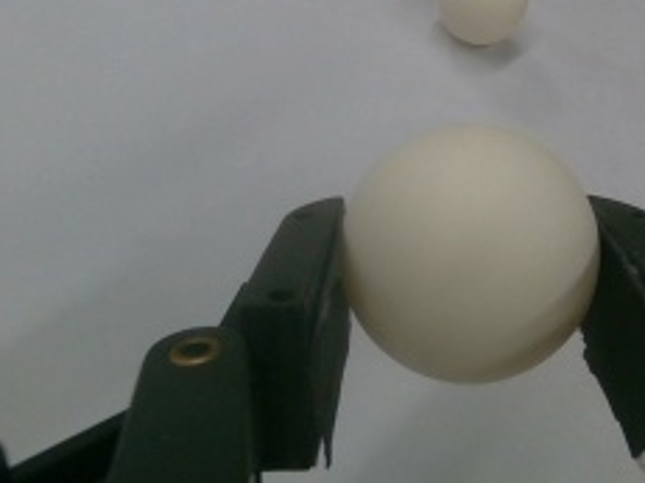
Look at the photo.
- From where the camera stands, is point (543,400) or the white ball at (470,252) closer?
- The white ball at (470,252)
- Report the depth value at point (275,199).
- About 211 mm
- What's the distance to point (96,316) from the camera position?
- About 185 mm
- What's the depth to point (529,263)?
- About 67 mm
- I'm wondering how far point (275,199) is from the white ball at (470,252).
- About 149 mm
- what depth is point (543,311) at
- About 69 mm
